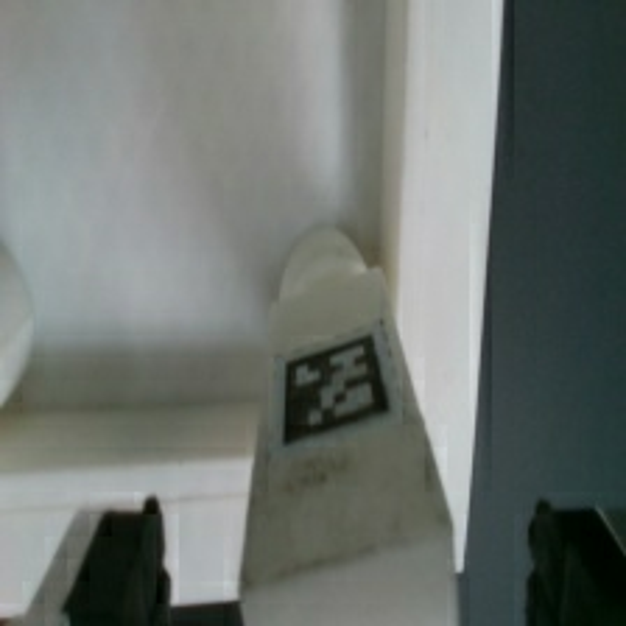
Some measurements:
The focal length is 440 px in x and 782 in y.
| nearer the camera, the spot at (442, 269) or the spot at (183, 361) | the spot at (442, 269) |
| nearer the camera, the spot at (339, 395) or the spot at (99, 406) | the spot at (339, 395) |
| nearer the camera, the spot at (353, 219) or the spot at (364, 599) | the spot at (364, 599) |
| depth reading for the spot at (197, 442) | 14.1 centimetres |
